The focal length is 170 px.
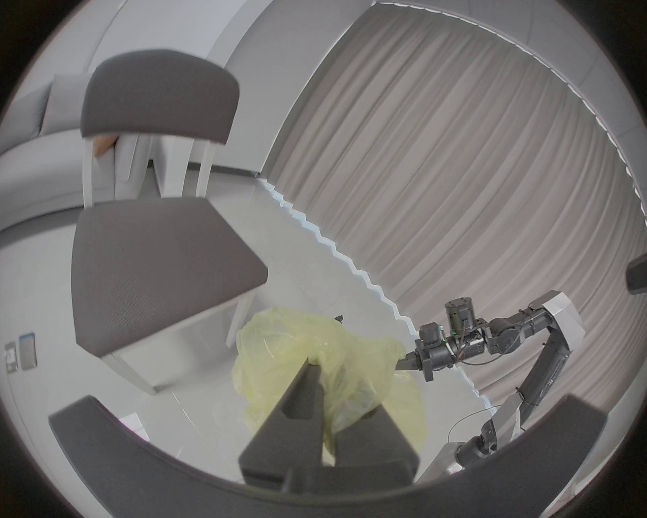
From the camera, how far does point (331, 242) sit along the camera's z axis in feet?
5.682

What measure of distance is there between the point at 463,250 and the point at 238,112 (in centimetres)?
230.7

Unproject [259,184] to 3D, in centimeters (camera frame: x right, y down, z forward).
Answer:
(-78.7, -92.2, 196.9)

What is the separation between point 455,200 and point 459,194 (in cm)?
6.3

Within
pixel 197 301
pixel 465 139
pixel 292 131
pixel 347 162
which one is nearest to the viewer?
pixel 197 301

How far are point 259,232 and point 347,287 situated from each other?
781 millimetres

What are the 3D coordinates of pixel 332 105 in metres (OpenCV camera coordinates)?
(0.083, -1.559, 1.394)

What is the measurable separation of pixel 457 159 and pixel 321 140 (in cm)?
123.3

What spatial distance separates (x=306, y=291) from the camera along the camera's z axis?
1053mm

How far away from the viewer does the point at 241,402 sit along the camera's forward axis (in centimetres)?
46.4

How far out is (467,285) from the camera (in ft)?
3.595

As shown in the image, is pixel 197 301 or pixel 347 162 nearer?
pixel 197 301

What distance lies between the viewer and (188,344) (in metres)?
0.497

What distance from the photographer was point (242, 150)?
63.48 inches

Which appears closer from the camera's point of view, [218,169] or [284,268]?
[284,268]

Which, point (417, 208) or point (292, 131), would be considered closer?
point (417, 208)

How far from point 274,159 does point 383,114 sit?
4.304 feet

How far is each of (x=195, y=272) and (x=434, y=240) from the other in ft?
4.712

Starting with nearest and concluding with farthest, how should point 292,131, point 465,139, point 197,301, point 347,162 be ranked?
1. point 197,301
2. point 465,139
3. point 347,162
4. point 292,131

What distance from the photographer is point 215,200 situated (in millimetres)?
1236

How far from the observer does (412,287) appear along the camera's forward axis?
54.44 inches

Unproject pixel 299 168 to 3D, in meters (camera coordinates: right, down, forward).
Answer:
(-0.264, -0.981, 1.721)

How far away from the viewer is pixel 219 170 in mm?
1595
